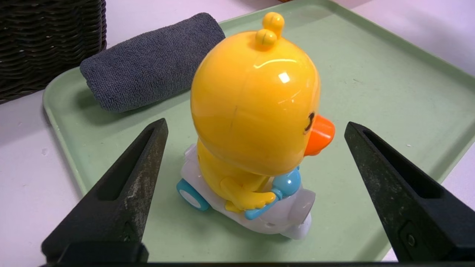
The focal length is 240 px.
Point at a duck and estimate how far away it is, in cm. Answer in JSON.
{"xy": [261, 126], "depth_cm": 8.0}
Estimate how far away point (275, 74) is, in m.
0.077
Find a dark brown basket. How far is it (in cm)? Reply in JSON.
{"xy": [52, 29], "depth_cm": 17.2}
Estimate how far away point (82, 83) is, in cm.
21.6
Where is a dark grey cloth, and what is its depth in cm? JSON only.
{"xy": [139, 72], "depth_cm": 18.0}
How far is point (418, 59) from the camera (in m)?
0.292
